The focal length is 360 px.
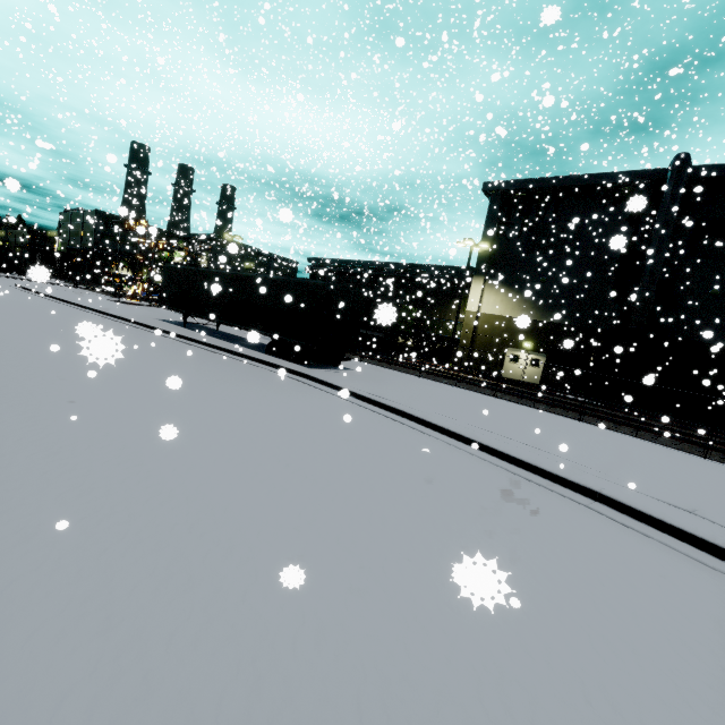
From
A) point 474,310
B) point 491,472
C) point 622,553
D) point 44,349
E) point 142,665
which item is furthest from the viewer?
point 474,310

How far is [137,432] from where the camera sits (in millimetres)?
6242

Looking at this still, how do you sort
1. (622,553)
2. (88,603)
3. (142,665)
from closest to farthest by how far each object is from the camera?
(142,665) < (88,603) < (622,553)

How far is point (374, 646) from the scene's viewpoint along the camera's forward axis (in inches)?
115

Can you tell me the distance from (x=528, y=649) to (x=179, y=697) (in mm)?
2760

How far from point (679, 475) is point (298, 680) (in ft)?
34.1

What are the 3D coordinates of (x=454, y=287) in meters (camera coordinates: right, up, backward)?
(10.95, 8.94, -43.00)

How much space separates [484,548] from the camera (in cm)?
460

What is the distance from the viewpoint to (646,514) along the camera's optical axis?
6160 millimetres

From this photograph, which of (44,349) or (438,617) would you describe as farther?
(44,349)

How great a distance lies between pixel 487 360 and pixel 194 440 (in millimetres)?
28233

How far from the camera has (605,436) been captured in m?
13.0

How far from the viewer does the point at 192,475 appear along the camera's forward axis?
16.7 feet

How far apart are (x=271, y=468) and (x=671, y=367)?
28.5 metres

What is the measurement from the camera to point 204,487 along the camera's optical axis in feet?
15.8

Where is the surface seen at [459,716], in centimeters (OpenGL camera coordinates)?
(66, -243, -249)

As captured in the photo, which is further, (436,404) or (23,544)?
(436,404)

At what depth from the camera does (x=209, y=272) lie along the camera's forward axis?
20422 millimetres

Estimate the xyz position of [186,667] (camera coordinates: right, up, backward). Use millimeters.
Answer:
(-1205, -2089, -2480)

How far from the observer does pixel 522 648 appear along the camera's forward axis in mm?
3150

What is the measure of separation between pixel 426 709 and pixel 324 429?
19.5 feet

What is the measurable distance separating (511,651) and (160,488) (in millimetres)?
4233

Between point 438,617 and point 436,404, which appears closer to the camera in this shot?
point 438,617
